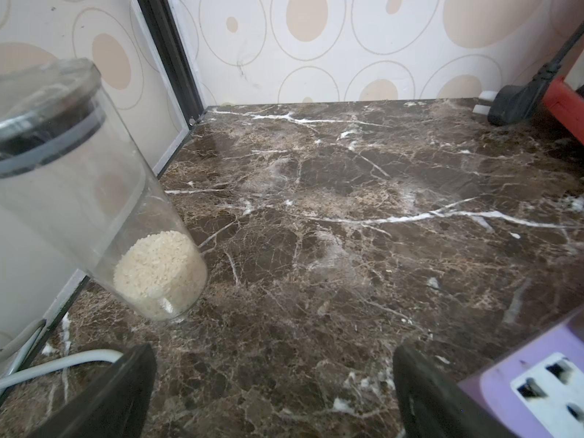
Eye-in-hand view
> How far does the spot at pixel column 50, row 114 lie from the point of view of this shot in inches?
3.2 inches or so.
> Report the depth value at the spot at pixel column 149, row 99. Give it in inches.
About 14.3 inches from the camera.
> How much farther from the viewer is the spot at pixel column 39, row 260 than the spot at pixel column 291, row 299 in inches?
Approximately 1.6 inches.
> Is the spot at pixel column 130, row 377 less than 5 inches from the camera? Reply YES or NO.
YES
> Need the closer of the spot at pixel column 191, row 28 and the spot at pixel column 397, row 310 to the camera.
The spot at pixel column 397, row 310, it seems.
> What's the distance between the spot at pixel column 39, row 260 and the spot at pixel column 130, row 377 in inches?
~10.2 inches
> Can you estimate how far the spot at pixel column 191, row 28 is from the spot at pixel column 50, row 114 in inches?
Around 15.3 inches.
> Give the 3D distance separating the spot at pixel column 397, row 310 and the spot at pixel column 149, row 99. Give it in inches.
~16.6 inches
